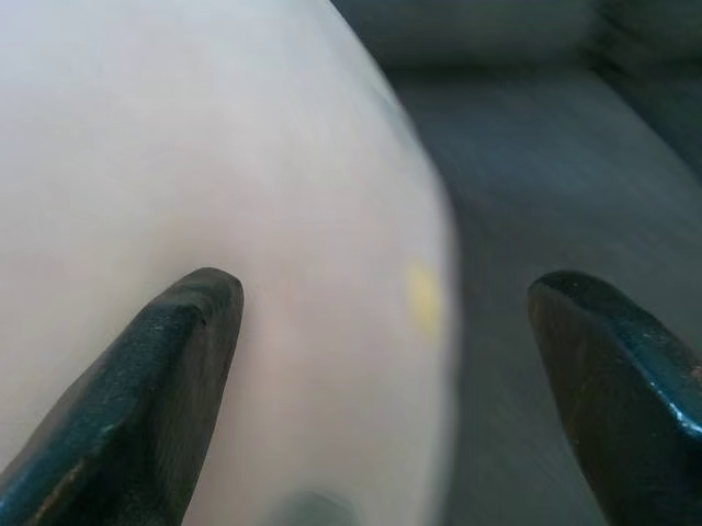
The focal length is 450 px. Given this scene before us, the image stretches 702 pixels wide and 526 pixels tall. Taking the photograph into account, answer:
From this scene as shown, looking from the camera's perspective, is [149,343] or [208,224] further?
[208,224]

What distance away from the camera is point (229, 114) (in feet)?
0.388

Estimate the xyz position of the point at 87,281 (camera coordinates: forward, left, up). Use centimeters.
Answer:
(8.3, 5.0, -0.4)

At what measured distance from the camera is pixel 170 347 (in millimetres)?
63

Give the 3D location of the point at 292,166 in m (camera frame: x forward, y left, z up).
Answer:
(0.128, 0.017, 0.027)

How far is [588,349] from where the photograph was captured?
71 millimetres

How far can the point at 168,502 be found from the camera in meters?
0.063

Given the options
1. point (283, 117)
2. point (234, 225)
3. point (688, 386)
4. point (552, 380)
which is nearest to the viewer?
point (688, 386)

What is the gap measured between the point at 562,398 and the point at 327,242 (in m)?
0.077

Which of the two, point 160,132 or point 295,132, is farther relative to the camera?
point 295,132

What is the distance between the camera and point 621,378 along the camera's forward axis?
0.205ft

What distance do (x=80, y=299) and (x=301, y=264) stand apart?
69 millimetres

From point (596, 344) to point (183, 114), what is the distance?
0.102 metres

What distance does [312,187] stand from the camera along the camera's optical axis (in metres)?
0.131

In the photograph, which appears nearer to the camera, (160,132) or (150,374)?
(150,374)

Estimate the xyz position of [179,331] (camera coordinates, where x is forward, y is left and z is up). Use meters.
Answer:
(0.066, 0.026, -0.011)

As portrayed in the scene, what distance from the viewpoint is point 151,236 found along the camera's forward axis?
0.308ft

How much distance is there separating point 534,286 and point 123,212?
88mm

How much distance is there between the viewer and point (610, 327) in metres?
0.068

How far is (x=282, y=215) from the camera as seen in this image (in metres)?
0.122

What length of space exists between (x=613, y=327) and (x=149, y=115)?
0.106m

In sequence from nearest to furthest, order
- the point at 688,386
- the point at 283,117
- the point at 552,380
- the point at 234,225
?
the point at 688,386
the point at 552,380
the point at 234,225
the point at 283,117
